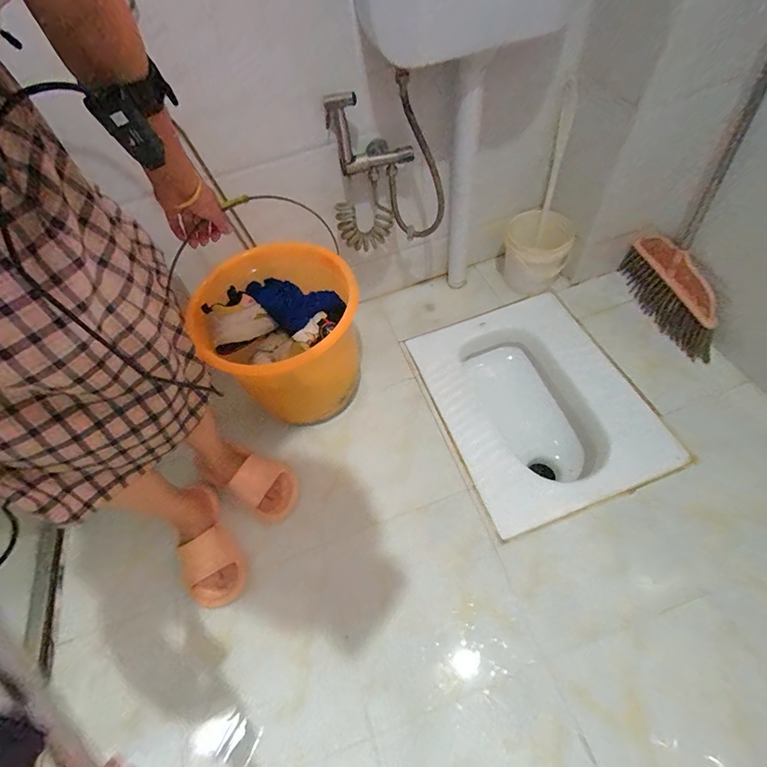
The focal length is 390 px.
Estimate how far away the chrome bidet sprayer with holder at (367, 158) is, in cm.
75.5
